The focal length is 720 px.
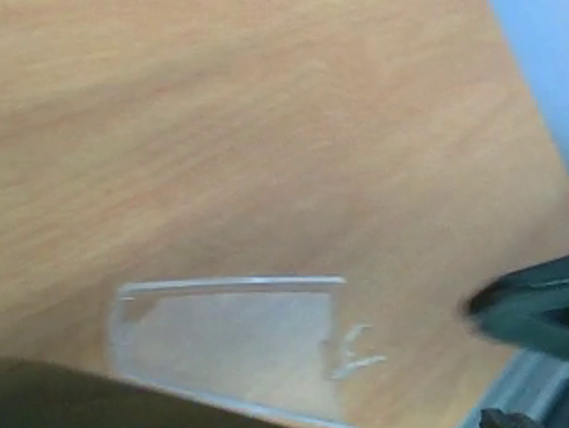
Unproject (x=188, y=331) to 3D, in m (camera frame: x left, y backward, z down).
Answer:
(0.044, -0.321, 0.052)

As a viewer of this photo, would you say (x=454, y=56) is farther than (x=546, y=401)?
Yes

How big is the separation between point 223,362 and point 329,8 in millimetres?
257

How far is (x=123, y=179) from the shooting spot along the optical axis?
319mm

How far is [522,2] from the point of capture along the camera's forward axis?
0.67 metres

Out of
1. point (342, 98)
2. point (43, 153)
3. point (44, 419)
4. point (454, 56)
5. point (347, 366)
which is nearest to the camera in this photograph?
point (44, 419)

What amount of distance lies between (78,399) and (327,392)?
21.8 centimetres

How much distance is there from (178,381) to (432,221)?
23.8 centimetres

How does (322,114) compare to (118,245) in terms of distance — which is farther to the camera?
(322,114)

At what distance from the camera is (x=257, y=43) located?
1.351 ft

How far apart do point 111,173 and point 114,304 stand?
5.8 centimetres

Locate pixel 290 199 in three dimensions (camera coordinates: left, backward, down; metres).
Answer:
(-0.003, -0.394, -0.008)

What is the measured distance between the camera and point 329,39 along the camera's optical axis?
0.46 meters

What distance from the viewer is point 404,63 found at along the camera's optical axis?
52.2cm

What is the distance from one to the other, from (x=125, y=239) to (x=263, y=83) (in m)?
0.14

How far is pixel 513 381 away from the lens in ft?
1.64

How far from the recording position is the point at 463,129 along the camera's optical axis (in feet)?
1.82

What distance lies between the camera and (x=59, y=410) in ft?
0.55

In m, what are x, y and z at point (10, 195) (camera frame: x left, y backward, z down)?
(0.109, -0.278, -0.007)

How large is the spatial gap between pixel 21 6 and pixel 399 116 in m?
0.27

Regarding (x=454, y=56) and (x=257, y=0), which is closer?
(x=257, y=0)

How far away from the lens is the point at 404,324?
434mm

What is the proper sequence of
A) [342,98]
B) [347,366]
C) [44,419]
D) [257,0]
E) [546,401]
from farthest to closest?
[546,401], [342,98], [257,0], [347,366], [44,419]
